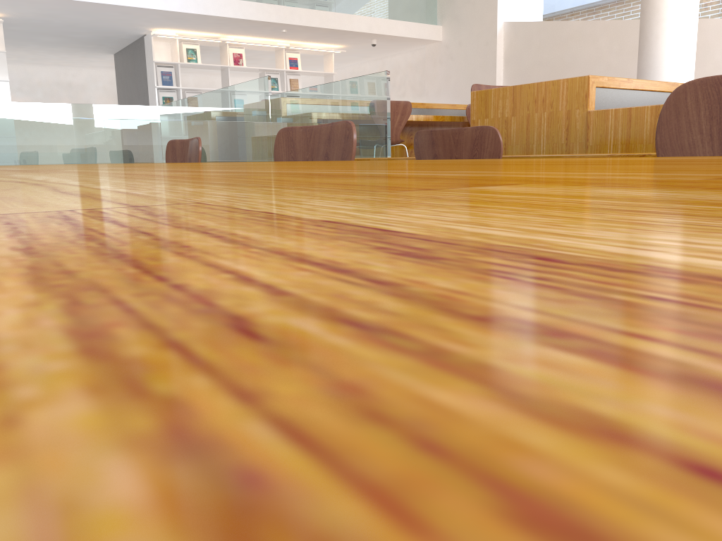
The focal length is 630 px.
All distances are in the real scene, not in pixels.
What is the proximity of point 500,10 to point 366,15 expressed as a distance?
185cm

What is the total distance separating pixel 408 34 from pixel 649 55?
479 centimetres

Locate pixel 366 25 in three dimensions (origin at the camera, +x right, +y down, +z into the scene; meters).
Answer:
(0.07, -3.44, 8.77)

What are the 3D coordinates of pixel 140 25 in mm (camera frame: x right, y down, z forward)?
(-2824, -3149, 8014)

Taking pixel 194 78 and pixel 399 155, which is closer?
pixel 399 155

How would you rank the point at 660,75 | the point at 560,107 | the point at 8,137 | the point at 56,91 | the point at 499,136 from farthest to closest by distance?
the point at 56,91 > the point at 660,75 > the point at 560,107 > the point at 8,137 > the point at 499,136

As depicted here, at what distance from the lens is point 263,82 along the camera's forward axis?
5.06m

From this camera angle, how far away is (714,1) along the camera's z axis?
21.5 ft

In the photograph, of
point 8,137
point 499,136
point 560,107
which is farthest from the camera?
point 560,107

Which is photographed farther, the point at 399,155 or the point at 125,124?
the point at 399,155

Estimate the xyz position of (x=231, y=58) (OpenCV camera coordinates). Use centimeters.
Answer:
(-188, -307, 906)

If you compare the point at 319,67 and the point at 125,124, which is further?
the point at 319,67

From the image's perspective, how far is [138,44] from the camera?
893cm

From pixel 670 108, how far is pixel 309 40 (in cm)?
922

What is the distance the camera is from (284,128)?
163 centimetres

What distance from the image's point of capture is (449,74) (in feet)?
31.1

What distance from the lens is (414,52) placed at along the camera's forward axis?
10301 millimetres

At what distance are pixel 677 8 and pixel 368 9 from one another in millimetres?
4946

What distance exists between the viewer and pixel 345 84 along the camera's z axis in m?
4.08

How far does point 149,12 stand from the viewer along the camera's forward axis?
7340 mm

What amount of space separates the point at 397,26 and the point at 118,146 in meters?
7.11

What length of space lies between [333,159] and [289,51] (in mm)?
8817

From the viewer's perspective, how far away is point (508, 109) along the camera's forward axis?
3.21 m
